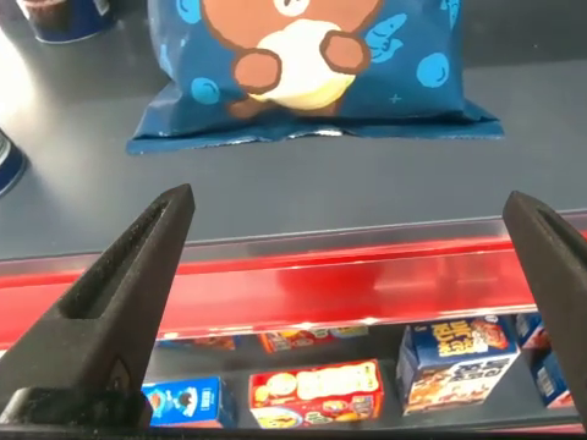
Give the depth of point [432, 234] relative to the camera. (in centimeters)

I'd say 18.6 centimeters.

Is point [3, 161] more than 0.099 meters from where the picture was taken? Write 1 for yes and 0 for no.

1

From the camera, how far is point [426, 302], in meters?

Around 0.194 meters.

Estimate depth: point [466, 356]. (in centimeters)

39.4 centimeters, roughly.

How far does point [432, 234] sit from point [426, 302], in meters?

I get 0.035 meters.

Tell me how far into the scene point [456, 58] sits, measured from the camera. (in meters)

Around 0.197 meters.

